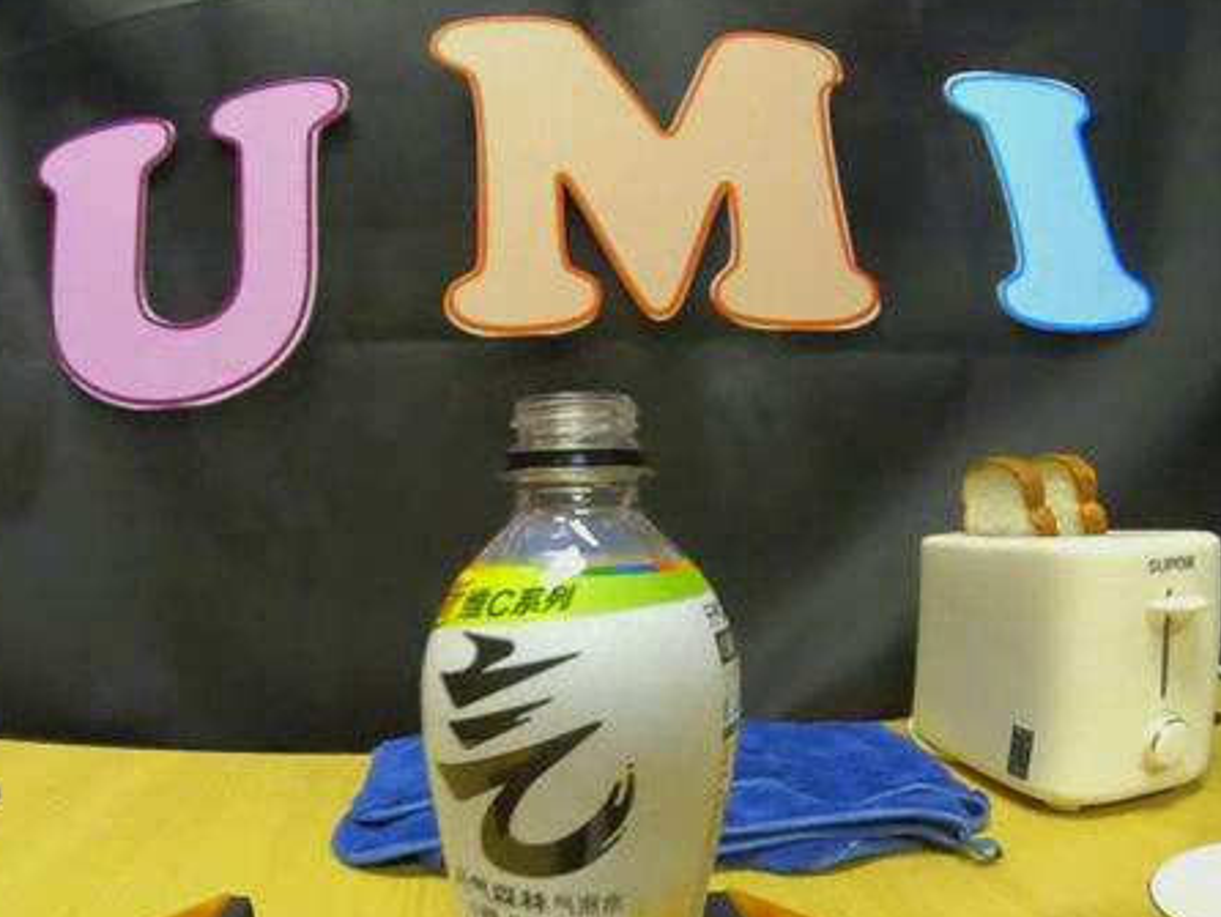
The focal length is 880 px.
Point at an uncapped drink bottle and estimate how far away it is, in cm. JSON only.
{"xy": [573, 811], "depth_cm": 15.2}
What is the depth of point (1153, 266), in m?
0.65
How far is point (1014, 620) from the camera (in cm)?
45.2
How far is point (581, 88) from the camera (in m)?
0.65
